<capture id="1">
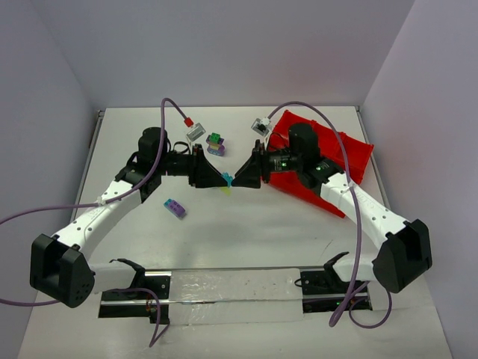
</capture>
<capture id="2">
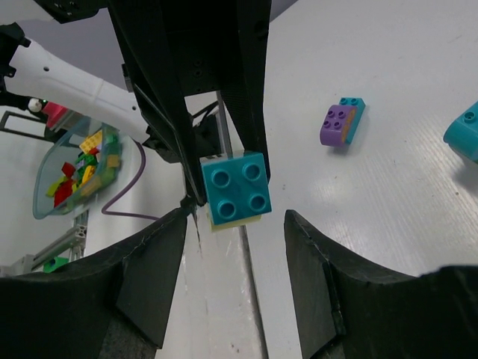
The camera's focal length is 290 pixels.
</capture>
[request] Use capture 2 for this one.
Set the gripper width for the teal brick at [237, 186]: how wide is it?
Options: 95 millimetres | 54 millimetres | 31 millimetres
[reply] 31 millimetres
